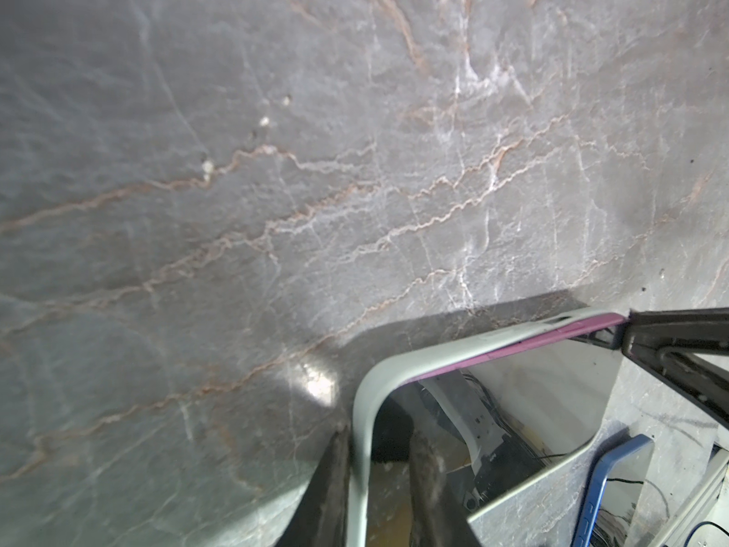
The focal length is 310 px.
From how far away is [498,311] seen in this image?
0.12 metres

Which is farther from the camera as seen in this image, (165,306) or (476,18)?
(476,18)

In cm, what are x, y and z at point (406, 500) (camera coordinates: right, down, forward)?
(0.9, 4.4, 6.4)

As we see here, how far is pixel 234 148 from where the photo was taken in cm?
6.8

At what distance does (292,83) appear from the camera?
0.231 feet

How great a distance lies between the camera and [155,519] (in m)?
0.08

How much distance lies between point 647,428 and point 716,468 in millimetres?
346

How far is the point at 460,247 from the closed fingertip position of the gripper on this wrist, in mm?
67

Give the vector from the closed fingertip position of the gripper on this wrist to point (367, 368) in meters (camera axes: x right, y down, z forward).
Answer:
(-0.001, -0.022, 0.003)

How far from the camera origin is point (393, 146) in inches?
3.36

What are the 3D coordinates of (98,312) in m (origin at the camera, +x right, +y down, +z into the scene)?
(-0.053, 0.007, 0.063)

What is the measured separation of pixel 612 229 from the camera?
151mm

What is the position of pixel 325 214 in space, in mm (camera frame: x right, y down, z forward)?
(-10, -15, 80)

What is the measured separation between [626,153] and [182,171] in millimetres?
186

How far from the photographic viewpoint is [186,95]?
0.06 metres

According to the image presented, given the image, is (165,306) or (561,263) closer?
(165,306)

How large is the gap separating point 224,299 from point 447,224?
70mm

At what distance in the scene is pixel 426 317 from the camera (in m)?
0.10

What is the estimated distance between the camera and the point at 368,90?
79 mm

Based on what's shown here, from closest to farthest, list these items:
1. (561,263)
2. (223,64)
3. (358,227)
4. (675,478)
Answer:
(223,64), (358,227), (561,263), (675,478)

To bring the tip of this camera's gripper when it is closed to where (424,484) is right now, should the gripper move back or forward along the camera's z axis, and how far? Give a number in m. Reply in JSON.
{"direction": "back", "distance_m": 0.026}

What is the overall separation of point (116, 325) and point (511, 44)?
0.431ft

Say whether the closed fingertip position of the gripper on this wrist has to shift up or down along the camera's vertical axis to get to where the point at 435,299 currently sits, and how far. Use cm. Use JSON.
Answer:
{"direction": "up", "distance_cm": 4.2}

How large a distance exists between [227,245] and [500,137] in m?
0.09

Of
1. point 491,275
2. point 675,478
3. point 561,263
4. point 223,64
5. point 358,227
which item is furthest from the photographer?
point 675,478

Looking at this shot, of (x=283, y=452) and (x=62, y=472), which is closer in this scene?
(x=62, y=472)

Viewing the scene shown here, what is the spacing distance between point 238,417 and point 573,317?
0.14m
